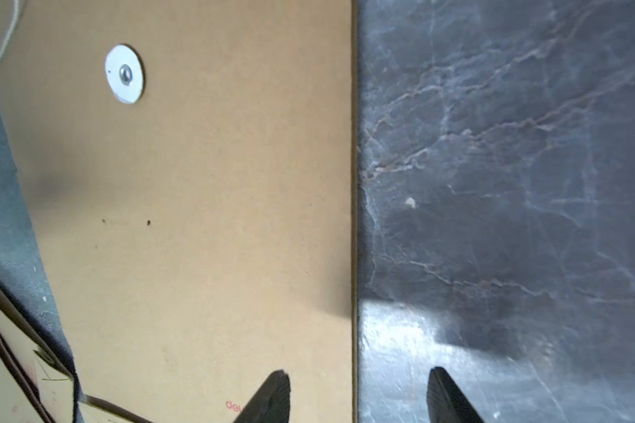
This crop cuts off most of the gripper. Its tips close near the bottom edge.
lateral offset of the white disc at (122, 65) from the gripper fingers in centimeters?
The left-right offset of the white disc at (122, 65) with respect to the end effector is 12.0 cm to the left.

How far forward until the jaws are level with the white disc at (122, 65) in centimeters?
The fingertips would come level with the white disc at (122, 65) after a forward move of 9.5 cm.

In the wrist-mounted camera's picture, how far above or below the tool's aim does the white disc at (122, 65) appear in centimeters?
The TCP, moving up or down in the tool frame to center on the white disc at (122, 65), needs to go 9.8 cm up.

